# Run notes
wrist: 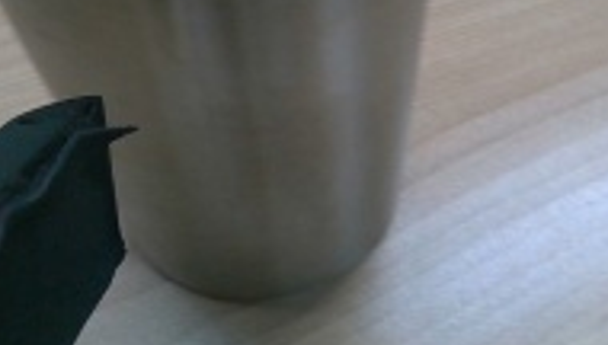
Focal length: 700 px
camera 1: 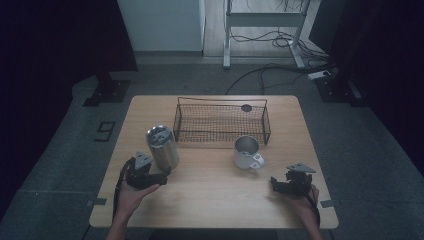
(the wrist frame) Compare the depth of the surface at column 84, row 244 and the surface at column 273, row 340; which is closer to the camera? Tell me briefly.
The surface at column 84, row 244, I think.
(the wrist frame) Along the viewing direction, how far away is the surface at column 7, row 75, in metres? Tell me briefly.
Roughly 0.247 m from the viewpoint.
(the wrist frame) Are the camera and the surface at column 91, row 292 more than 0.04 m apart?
Yes.
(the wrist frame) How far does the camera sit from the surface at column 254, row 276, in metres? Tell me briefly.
Estimated at 0.183 m.
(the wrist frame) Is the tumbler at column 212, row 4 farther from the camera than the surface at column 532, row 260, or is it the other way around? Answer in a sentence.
The more distant is the surface at column 532, row 260.
